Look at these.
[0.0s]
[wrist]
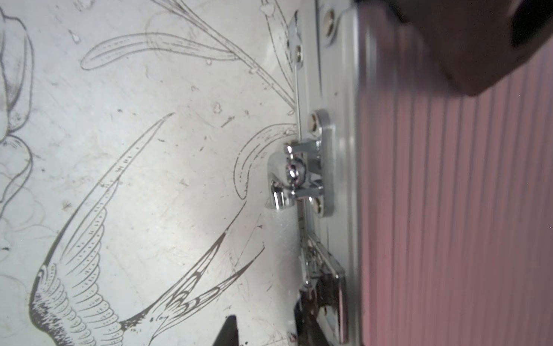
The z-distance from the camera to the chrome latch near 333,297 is 9.7 cm.
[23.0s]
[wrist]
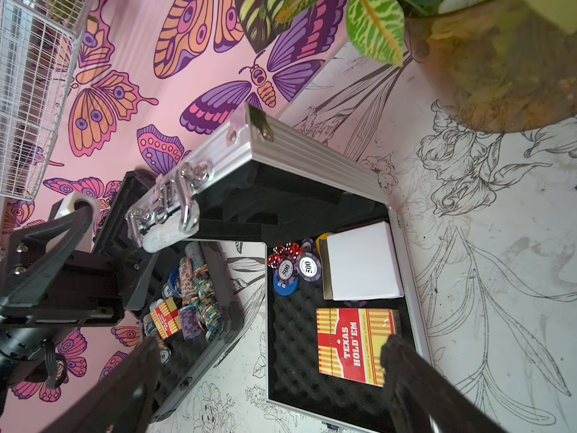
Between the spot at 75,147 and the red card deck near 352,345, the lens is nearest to the red card deck near 352,345.
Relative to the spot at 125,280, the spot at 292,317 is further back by 10.0 cm.
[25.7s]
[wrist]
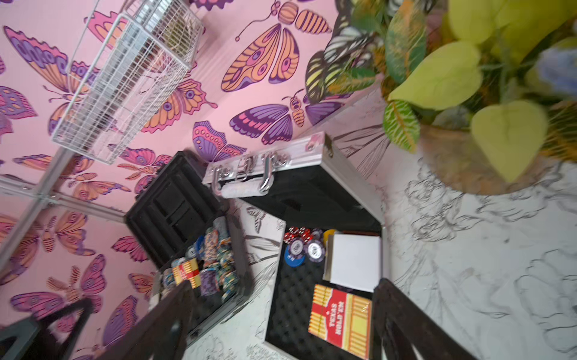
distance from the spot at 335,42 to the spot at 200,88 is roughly 35.0 cm
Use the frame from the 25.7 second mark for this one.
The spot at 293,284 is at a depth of 38.7 cm.
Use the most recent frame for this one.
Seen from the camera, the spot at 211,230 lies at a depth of 55.2 cm.
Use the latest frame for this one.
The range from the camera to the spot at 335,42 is 25.8 cm.
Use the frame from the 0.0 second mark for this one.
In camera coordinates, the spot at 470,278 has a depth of 9.8 cm.
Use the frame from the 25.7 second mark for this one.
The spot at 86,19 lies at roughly 36.8 cm from the camera.
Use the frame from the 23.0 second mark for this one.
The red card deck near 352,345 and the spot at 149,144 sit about 53.5 cm from each other.
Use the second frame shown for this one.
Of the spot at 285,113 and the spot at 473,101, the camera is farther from the spot at 285,113.
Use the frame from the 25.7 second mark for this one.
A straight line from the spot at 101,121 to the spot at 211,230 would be 36.6 cm long.
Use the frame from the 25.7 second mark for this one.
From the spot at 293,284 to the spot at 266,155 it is 27.8 cm.
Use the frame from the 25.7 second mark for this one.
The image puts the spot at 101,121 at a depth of 49.4 cm.
